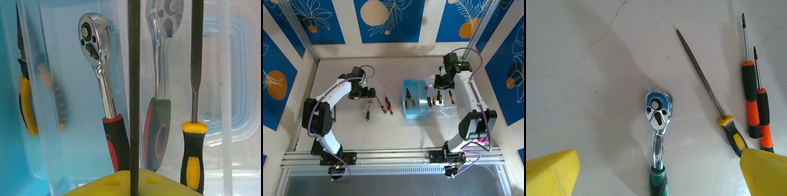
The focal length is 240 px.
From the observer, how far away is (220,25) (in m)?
0.25

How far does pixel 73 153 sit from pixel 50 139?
3.6cm

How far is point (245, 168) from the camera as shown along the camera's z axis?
0.27 metres

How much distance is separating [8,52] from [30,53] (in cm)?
3.1

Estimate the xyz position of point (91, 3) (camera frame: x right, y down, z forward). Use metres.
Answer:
(-0.044, -0.106, 0.264)

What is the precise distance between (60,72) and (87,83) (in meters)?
0.04

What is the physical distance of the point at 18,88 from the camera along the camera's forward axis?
0.30m

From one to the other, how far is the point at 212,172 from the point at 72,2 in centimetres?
25.9

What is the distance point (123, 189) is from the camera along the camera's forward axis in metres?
0.07

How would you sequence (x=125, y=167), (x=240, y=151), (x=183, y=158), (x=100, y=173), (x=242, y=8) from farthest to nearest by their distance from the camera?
1. (x=100, y=173)
2. (x=240, y=151)
3. (x=242, y=8)
4. (x=125, y=167)
5. (x=183, y=158)

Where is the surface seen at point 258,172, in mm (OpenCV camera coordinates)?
(149, 87, 272)

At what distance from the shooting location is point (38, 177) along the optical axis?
319 mm

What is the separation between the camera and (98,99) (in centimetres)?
28.5

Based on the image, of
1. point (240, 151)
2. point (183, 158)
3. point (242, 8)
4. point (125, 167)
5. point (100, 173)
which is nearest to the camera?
point (183, 158)

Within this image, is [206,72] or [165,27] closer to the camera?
[165,27]

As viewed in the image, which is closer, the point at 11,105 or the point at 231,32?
the point at 231,32

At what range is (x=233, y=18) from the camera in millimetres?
244

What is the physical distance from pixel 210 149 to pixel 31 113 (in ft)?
0.73

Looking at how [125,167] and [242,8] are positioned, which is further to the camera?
[242,8]

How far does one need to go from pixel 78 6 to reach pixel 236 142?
23.9 centimetres

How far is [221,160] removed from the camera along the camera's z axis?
0.906 ft

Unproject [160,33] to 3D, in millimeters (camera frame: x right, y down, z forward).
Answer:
(22, -48, 175)

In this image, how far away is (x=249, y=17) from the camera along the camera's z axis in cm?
24.1
